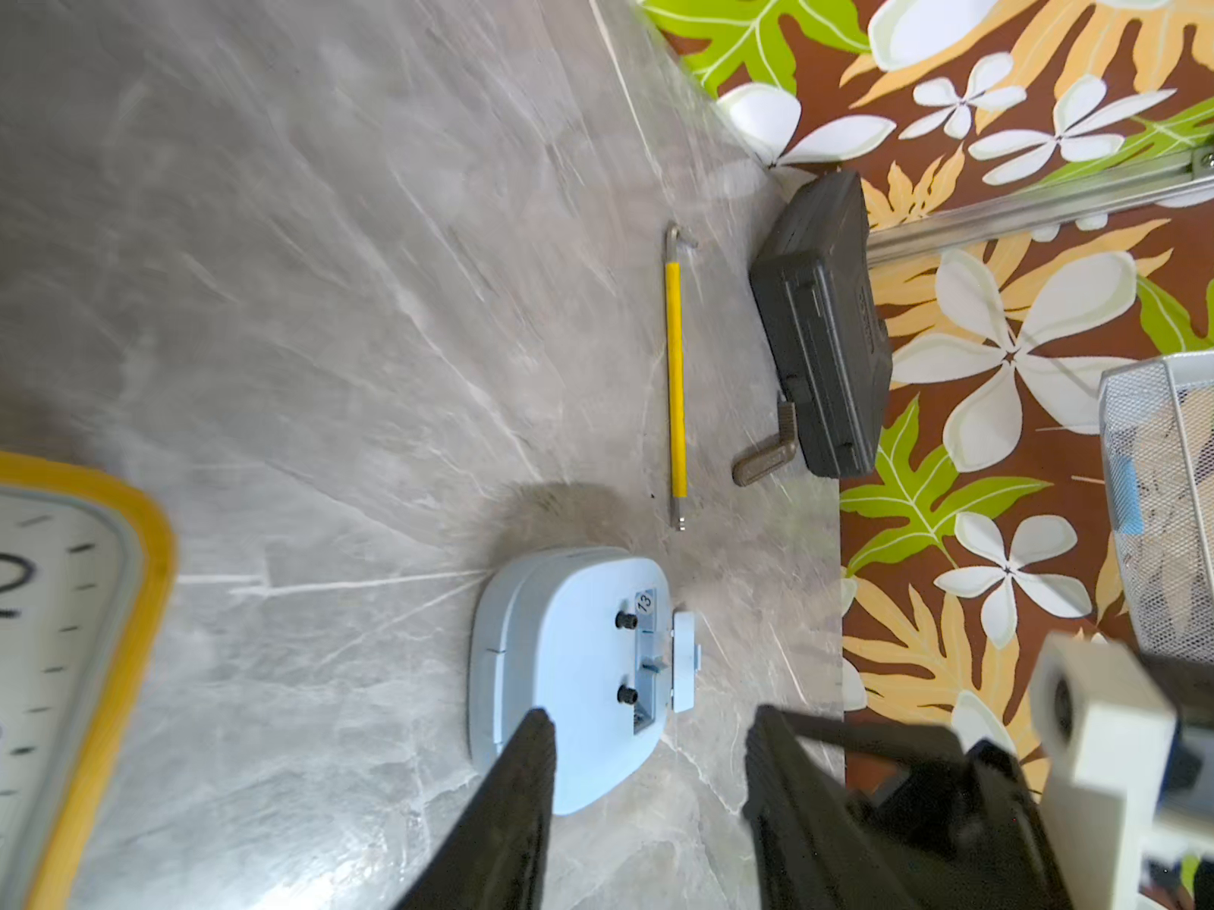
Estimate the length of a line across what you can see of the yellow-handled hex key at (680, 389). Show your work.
Physical size ≈ 18.5 cm
Edges: (680, 232), (680, 530)
Size in the image = 530 − 232 = 298 px
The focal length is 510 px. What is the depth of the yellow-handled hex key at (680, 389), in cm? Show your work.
Depth = focal length × physical size / size in the image = 510 × 18.5 / 298 = 31.7 cm
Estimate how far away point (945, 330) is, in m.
0.65
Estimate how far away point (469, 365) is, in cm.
20.7
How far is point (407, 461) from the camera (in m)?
0.18
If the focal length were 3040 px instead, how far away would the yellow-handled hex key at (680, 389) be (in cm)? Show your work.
Depth = focal length × physical size / size in the image = 3040 × 18.5 / 298 = 188.7 cm
